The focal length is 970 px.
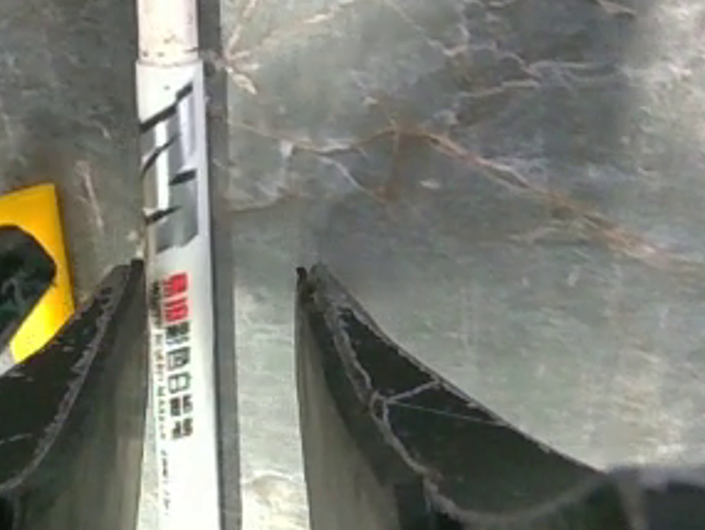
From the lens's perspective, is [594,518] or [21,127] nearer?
[594,518]

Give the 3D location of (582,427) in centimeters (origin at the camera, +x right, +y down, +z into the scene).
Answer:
(3.4, 2.4, 15.4)

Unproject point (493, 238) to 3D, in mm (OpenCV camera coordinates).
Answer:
(20, -4, 144)

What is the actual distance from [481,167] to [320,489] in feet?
0.171

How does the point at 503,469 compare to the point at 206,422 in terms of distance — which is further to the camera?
the point at 206,422

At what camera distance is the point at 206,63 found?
5.56 inches

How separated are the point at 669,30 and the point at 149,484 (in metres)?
0.115

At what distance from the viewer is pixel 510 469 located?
79 millimetres

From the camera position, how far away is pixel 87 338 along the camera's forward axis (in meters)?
0.108

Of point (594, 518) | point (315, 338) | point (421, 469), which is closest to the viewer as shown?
point (594, 518)

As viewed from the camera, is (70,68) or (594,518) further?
(70,68)

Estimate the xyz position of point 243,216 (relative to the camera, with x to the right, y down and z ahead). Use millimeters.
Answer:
(-17, -8, 150)

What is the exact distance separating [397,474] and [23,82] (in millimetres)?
102

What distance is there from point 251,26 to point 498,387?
0.218 ft

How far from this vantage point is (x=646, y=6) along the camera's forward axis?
0.416 ft

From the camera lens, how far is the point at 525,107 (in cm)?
13.5

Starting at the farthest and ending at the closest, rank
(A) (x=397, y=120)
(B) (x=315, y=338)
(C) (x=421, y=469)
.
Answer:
(A) (x=397, y=120) → (B) (x=315, y=338) → (C) (x=421, y=469)

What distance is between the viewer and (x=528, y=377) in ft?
0.499

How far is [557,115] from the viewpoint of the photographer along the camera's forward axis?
0.135 m

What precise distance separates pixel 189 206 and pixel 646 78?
65 mm

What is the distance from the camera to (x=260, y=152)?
146 millimetres

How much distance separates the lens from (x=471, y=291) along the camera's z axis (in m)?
0.148

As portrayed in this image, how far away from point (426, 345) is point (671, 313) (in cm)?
3.5
